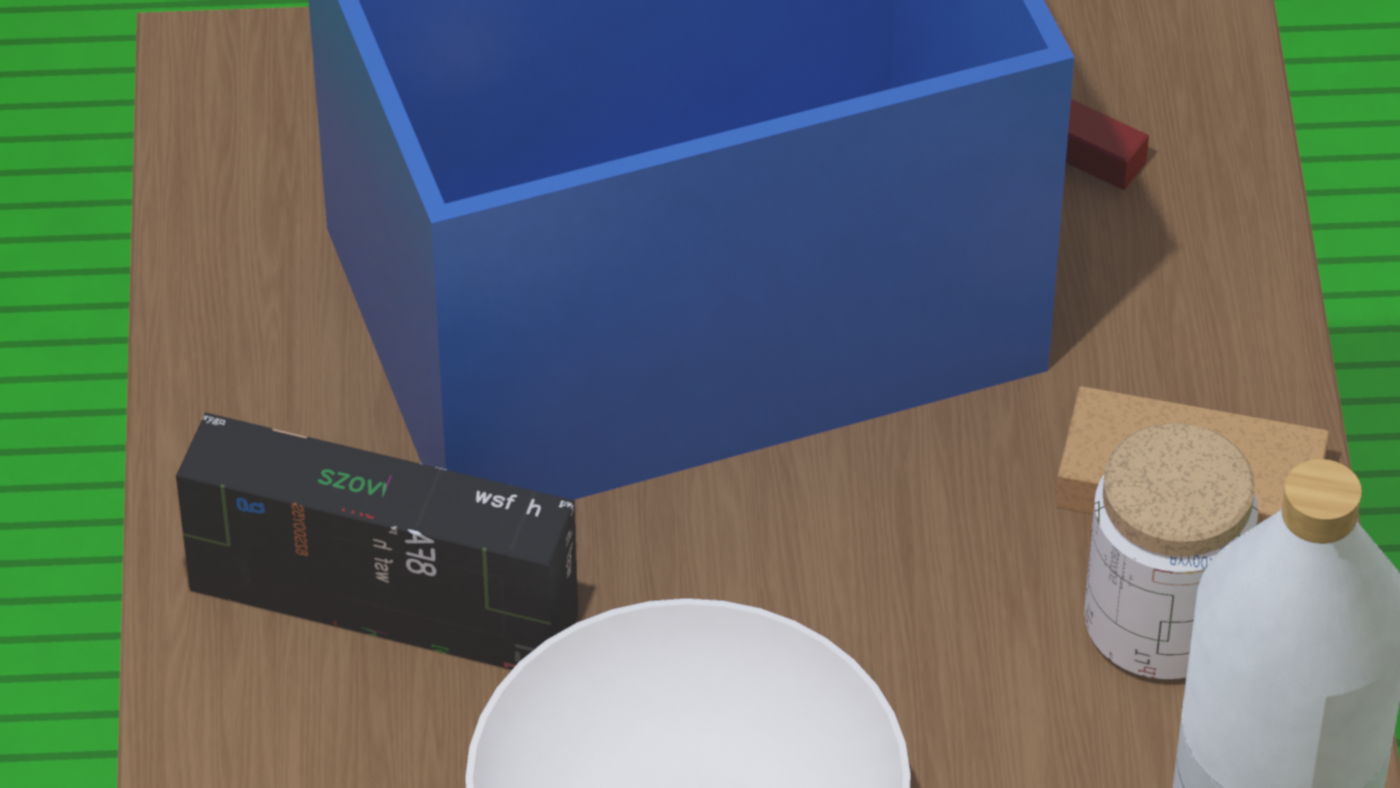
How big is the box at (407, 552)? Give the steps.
Real size: about 18.6 cm
Endpoints: (178, 497), (577, 593)
Size in the image = sqrt((577 - 178)^2 + (593 - 497)^2) = 410 px
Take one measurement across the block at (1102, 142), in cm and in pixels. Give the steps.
Real size: about 2.9 cm
Endpoints: (1088, 173), (1114, 119)
Size in the image = sqrt((1114 - 1088)^2 + (173 - 119)^2) = 60 px
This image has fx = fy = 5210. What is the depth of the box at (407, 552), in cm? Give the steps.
Distance from the camera = focal length * real size / size in the image = 5210 * 18.6 / 410 = 236.4 cm
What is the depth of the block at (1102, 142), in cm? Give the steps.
Distance from the camera = focal length * real size / size in the image = 5210 * 2.9 / 60 = 251.8 cm
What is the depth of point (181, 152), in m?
2.582
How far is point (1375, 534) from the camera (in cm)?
327.8
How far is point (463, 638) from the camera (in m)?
2.373
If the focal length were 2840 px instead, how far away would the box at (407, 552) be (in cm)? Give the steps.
Distance from the camera = focal length * real size / size in the image = 2840 * 18.6 / 410 = 128.8 cm
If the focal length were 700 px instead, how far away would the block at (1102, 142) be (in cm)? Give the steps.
Distance from the camera = focal length * real size / size in the image = 700 * 2.9 / 60 = 33.8 cm
